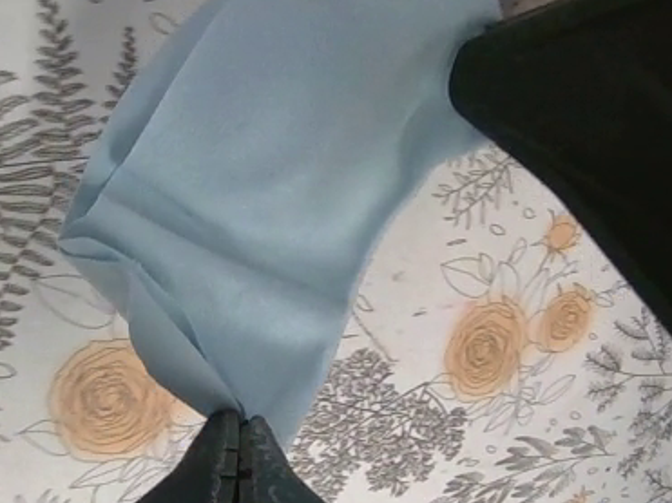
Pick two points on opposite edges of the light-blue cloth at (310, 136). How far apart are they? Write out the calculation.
Real size ≈ 5.6 cm
Opposite edges: (165, 47), (407, 197)
Apparent size = √((407 - 165)² + (197 - 47)²) = 285 px
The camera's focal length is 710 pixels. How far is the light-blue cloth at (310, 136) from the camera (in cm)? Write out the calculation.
Distance = focal length × real size / apparent size = 710 × 5.6 / 285 = 14.0 cm
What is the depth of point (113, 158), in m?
0.144
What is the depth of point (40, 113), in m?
0.183
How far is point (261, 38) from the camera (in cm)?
12.9
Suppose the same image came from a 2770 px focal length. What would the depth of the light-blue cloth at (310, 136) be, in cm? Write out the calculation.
Distance = focal length × real size / apparent size = 2770 × 5.6 / 285 = 54.4 cm
